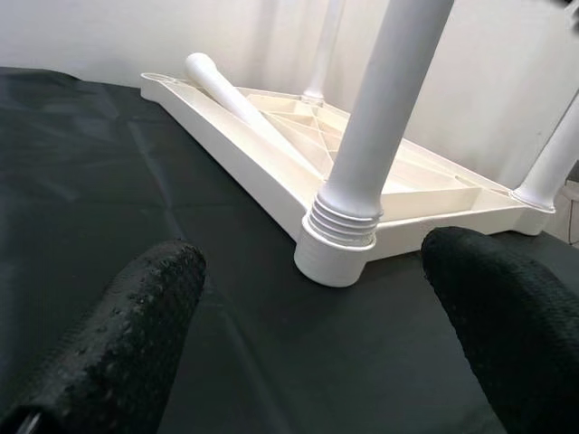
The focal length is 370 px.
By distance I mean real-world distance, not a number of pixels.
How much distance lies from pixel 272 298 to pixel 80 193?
16.5 centimetres

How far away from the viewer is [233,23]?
0.672 m

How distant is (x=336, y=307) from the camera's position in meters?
0.224

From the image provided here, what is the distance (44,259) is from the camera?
0.642 feet

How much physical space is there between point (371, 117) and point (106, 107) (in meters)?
0.398

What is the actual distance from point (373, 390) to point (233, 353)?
6.8cm

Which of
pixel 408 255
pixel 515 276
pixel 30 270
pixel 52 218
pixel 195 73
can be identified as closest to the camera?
pixel 515 276

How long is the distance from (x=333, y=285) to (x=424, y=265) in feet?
0.476

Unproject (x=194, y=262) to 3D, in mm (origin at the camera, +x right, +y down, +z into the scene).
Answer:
(-24, 11, 91)

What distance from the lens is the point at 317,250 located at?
0.794ft

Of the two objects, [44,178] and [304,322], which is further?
[44,178]

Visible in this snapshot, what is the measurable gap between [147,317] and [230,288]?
15.1cm

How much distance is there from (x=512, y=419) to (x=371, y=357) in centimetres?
13.2

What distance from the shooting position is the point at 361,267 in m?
0.249

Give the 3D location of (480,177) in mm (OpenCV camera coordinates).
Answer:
(251, -56, 488)

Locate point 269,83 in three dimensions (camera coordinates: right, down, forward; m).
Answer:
(-0.049, -0.285, 0.768)

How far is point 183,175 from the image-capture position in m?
0.343

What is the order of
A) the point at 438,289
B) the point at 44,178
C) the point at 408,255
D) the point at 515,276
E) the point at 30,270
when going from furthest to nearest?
the point at 408,255
the point at 44,178
the point at 30,270
the point at 438,289
the point at 515,276

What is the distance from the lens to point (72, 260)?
0.200 metres

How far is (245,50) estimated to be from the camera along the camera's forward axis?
70.8cm

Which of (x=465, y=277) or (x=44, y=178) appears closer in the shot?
(x=465, y=277)

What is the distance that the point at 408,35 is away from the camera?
20.0 centimetres

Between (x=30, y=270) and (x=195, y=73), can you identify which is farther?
(x=195, y=73)
